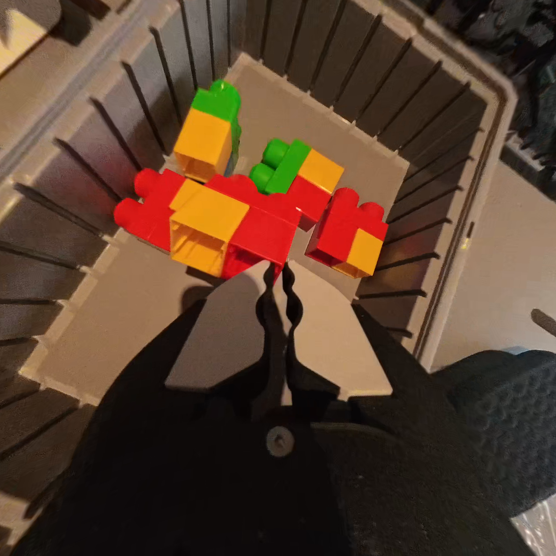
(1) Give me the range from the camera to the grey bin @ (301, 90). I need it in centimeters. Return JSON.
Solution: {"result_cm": 27.5}
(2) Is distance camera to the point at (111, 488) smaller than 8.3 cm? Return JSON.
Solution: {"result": true}
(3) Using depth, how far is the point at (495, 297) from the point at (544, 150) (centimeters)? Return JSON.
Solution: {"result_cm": 164.0}
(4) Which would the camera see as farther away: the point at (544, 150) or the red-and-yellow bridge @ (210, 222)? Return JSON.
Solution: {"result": "point at (544, 150)"}
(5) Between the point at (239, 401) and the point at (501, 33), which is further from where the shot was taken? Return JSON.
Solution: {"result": "point at (501, 33)"}
